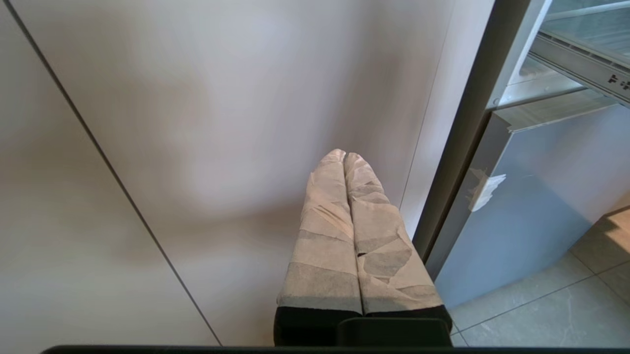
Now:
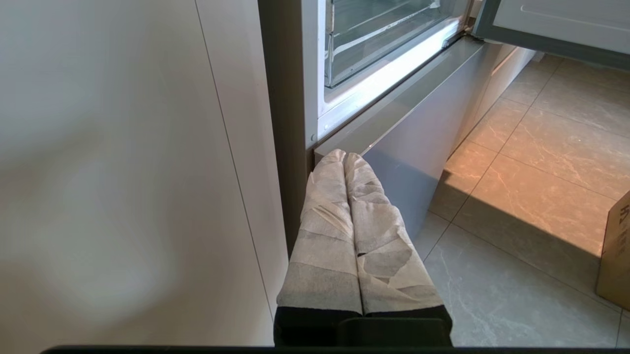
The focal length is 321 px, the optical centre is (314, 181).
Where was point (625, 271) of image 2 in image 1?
out of view
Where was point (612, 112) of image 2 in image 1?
out of view
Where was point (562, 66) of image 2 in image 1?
out of view
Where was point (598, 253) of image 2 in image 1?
out of view
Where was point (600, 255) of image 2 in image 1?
out of view
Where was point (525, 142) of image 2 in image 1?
hidden
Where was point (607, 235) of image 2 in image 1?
out of view
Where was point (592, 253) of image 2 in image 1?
out of view
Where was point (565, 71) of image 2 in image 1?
out of view
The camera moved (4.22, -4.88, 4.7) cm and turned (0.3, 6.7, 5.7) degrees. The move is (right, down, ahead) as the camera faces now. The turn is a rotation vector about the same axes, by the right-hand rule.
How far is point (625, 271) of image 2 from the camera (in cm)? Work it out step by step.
Same point in image 1: out of view, so can't triangulate
Estimated depth ≈ 101.0 cm
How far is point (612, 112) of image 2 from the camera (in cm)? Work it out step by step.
Same point in image 1: out of view, so can't triangulate
Estimated depth ≈ 182.1 cm
